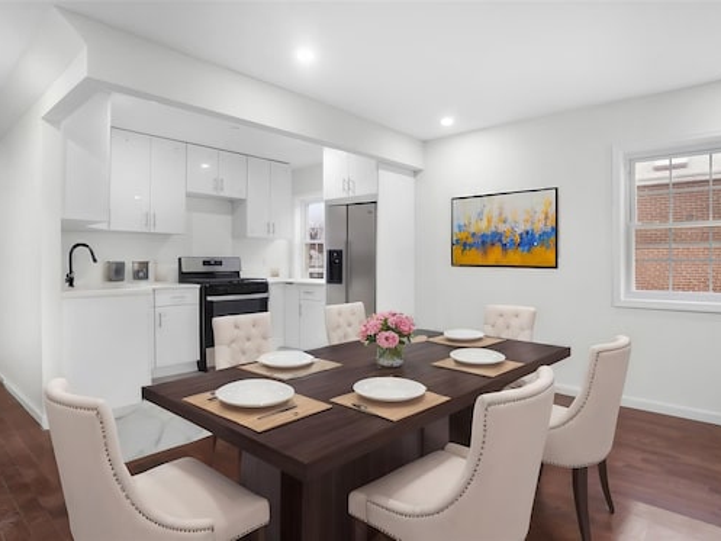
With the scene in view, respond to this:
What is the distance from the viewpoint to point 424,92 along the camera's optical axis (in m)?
3.54

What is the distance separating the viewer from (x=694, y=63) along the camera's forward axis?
2.98 metres

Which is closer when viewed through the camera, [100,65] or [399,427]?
[399,427]

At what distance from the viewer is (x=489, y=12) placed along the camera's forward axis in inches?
94.2

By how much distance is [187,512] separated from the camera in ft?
4.52

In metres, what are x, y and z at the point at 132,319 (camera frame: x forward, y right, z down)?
(3.55, -1.76, 0.38)

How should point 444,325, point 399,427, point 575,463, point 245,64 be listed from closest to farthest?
point 399,427
point 575,463
point 245,64
point 444,325

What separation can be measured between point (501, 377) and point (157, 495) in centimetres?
139

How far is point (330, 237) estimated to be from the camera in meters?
5.24

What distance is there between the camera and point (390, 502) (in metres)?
1.41

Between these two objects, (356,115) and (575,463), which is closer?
(575,463)

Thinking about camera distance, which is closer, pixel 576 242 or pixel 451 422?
pixel 451 422

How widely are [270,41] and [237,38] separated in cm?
19

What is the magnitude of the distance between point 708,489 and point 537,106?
2.96m

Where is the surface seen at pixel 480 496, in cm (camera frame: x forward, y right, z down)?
(124, 33, 62)

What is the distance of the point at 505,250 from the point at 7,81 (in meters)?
4.28

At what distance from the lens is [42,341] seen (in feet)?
10.3

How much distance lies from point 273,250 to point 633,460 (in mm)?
4965

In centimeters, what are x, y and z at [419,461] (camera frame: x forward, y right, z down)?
(169, 22, 71)

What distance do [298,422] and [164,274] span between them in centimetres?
434

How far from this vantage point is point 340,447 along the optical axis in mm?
1255

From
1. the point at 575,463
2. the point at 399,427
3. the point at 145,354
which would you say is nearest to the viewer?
the point at 399,427

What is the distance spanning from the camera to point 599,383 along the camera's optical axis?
184 centimetres
